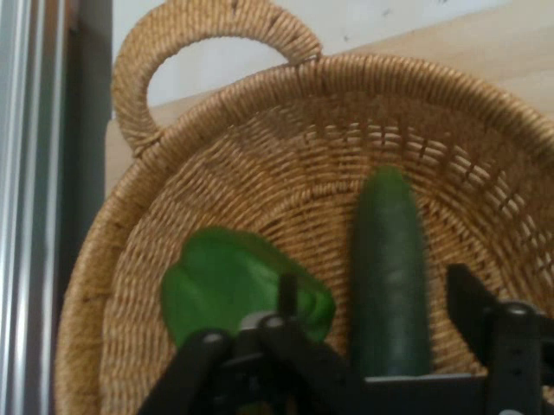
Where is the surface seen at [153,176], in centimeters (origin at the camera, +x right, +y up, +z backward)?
(-6.3, 1.5, -26.4)

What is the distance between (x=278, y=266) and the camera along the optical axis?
24.4 centimetres

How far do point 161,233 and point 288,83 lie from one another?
0.337 feet

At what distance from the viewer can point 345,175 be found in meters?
0.296

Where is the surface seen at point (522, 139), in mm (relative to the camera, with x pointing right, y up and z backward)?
(97, 27, -211)

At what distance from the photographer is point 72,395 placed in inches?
9.52

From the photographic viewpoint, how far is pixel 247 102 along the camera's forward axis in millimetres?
261

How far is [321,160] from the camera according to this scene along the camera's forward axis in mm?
298

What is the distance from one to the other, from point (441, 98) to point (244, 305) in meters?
0.124

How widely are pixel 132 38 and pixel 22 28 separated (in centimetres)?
31.6

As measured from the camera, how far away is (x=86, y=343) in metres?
0.253

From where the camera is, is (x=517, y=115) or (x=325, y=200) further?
(x=325, y=200)

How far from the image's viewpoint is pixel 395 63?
0.231m

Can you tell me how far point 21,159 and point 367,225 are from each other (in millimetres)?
324

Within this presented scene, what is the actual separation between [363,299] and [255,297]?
0.055 meters

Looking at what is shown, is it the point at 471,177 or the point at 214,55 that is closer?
the point at 471,177

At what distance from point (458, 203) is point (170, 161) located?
0.486 feet

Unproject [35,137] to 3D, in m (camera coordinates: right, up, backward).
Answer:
(-0.208, 0.060, -0.453)

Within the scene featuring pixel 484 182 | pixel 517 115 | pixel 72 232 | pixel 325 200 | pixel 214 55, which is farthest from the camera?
pixel 72 232

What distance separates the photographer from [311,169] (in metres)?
0.300

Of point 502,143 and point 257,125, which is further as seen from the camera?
point 257,125

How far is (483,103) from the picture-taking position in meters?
0.214

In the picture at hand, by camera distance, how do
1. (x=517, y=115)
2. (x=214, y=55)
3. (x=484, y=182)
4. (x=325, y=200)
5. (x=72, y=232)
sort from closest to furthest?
(x=517, y=115) → (x=484, y=182) → (x=325, y=200) → (x=214, y=55) → (x=72, y=232)
